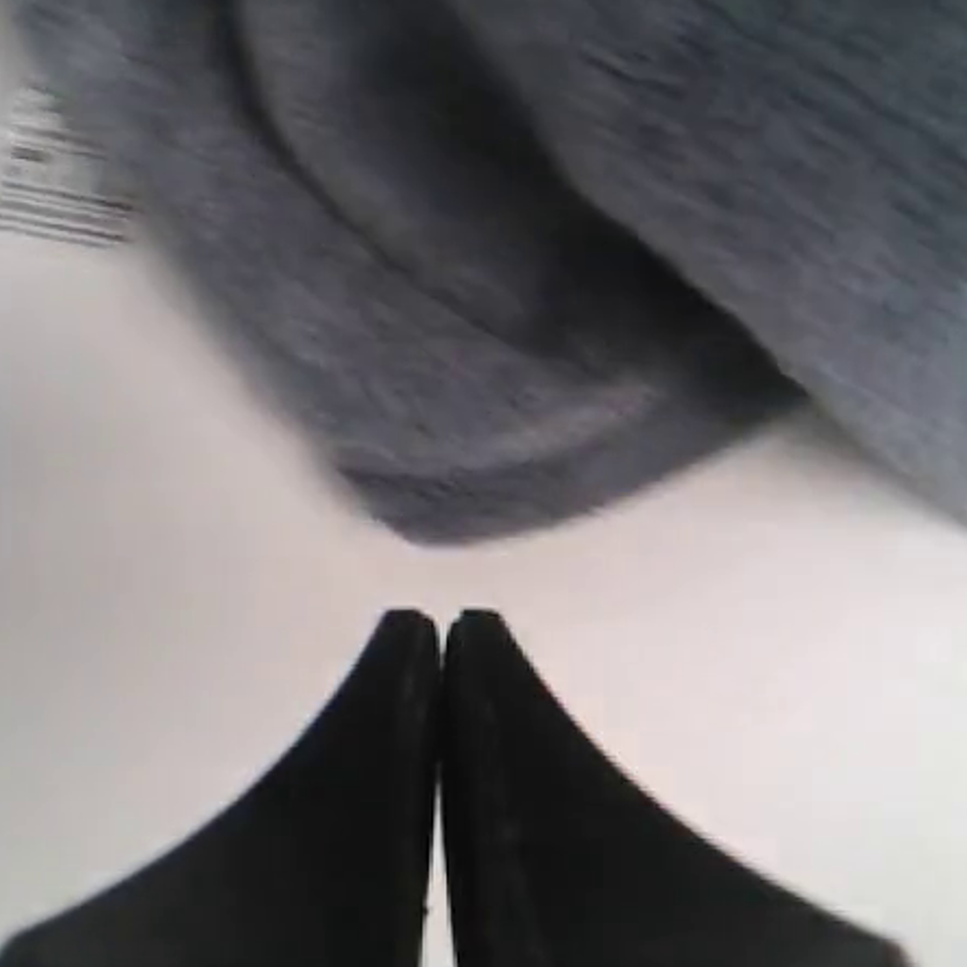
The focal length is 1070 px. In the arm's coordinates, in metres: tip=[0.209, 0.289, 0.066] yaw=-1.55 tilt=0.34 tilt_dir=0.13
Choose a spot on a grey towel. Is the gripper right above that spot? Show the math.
Grey towel: at (451, 188)
Where the gripper would land: (443, 622)
Gap right in the picture ≈ -0.001 m
Gap up in the picture ≈ 0.071 m
Picture right, in the arm's axes = (cos(yaw), sin(yaw)) = (cos(-1.55), sin(-1.55)) = (0.021, -1.000)
Picture up, in the arm's axes = (-sin(yaw), cos(yaw)) = (1.000, 0.021)
Move = gap right × picture right + gap up × picture up = -0.001 × (0.021, -1.000) + 0.071 × (1.000, 0.021) = (0.071, 0.002) m
New position = tip + move = (0.209, 0.289) + (0.071, 0.002) = (0.280, 0.291) m
Distance to move = √(0.071² + 0.002²) = 0.071 m
Lined up (within 0.02 m)? 0.071 ≥ 0.02, so no
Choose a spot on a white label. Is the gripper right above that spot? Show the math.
White label: at (53, 188)
Where the gripper would land: (443, 622)
Gap right in the picture ≈ -0.074 m
Gap up in the picture ≈ 0.078 m
Picture right, in the arm's axes = (cos(yaw), sin(yaw)) = (cos(-1.55), sin(-1.55)) = (0.021, -1.000)
Picture up, in the arm's axes = (-sin(yaw), cos(yaw)) = (1.000, 0.021)
Move = gap right × picture right + gap up × picture up = -0.074 × (0.021, -1.000) + 0.078 × (1.000, 0.021) = (0.076, 0.076) m
New position = tip + move = (0.209, 0.289) + (0.076, 0.076) = (0.285, 0.365) m
Distance to move = √(0.076² + 0.076²) = 0.107 m
Lined up (within 0.02 m)? 0.107 ≥ 0.02, so no
